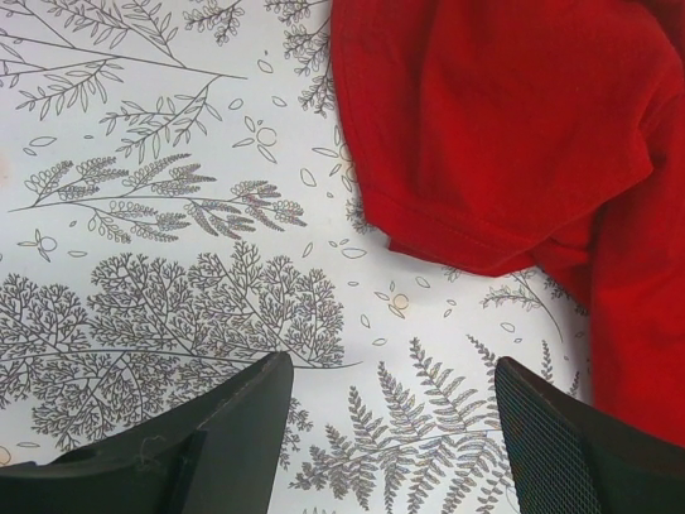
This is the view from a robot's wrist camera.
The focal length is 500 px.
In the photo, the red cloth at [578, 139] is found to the right of the gripper.
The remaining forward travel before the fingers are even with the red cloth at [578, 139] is 0.083 m.
